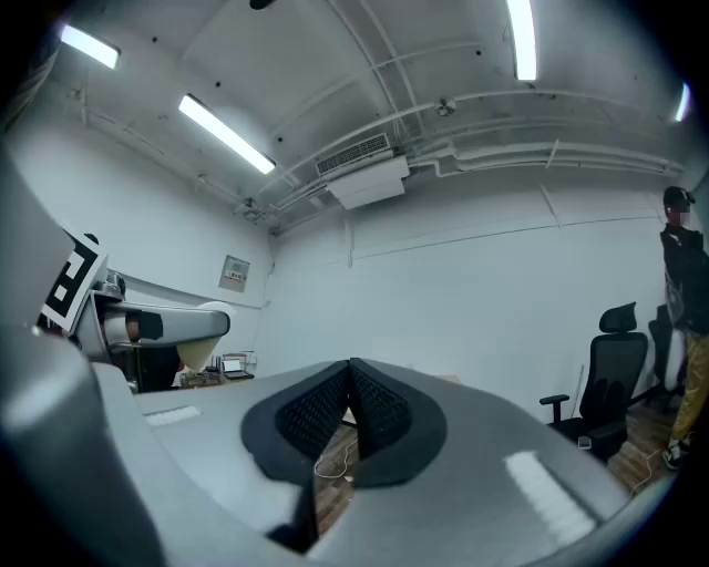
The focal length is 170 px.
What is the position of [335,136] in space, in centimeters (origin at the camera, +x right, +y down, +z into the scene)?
(-21.6, -151.9, 143.4)

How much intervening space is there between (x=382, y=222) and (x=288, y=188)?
1295 millimetres

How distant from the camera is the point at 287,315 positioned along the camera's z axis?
2.181 m

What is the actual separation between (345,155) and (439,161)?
0.921 meters

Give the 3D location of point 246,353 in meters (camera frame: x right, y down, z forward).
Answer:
(-1.591, 1.063, 2.080)

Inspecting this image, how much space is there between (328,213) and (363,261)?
102.9 cm

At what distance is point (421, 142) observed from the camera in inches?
50.55

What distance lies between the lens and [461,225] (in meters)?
1.469

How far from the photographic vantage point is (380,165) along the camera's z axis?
1.353m

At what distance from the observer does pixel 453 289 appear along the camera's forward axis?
1.373m

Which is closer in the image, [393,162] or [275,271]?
[393,162]

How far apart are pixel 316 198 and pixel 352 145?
0.977 metres

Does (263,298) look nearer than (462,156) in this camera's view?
No

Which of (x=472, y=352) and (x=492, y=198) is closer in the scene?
(x=472, y=352)

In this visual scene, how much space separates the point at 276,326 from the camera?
2.231 m

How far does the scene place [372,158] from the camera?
134.6 cm

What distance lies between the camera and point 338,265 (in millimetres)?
2003
